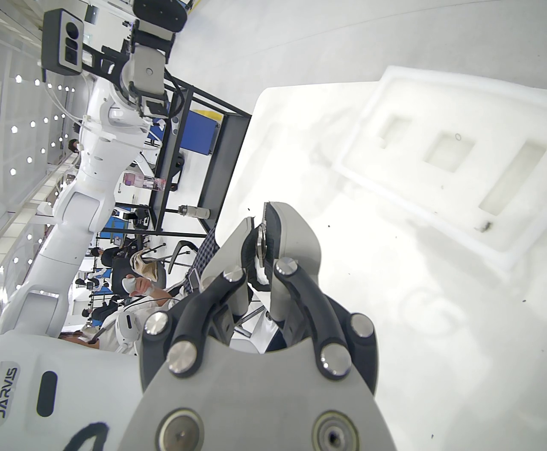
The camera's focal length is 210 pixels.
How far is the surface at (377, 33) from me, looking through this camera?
40.6 inches, roughly.
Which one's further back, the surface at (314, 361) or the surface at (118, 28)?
The surface at (118, 28), it's more distant.
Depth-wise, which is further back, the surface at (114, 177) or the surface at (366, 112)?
Looks like the surface at (114, 177).
